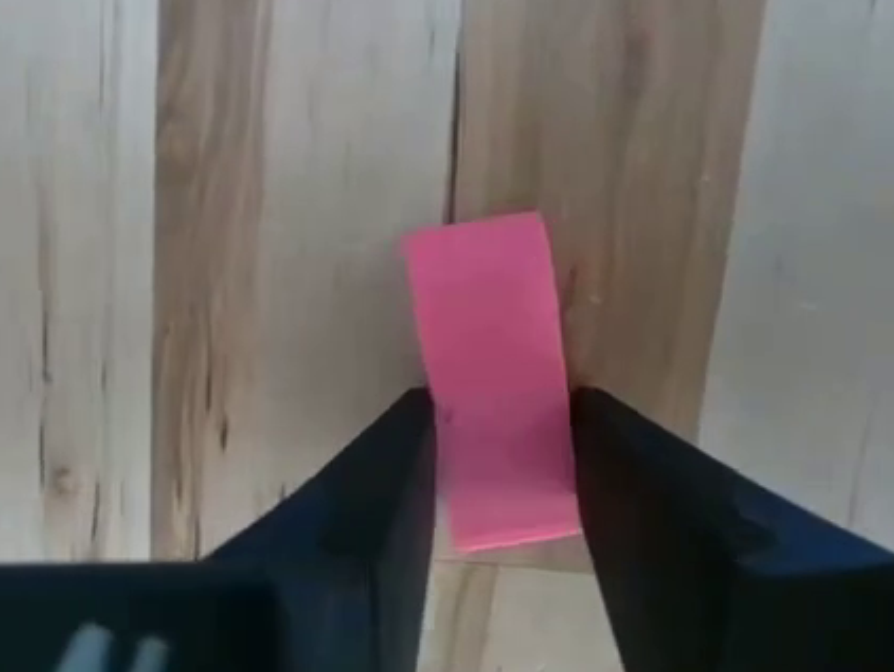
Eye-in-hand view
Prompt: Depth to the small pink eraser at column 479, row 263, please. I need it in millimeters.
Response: 91 mm

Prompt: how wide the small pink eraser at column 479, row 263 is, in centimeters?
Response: 1.8 cm

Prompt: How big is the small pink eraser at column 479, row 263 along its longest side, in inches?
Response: 1.8 in

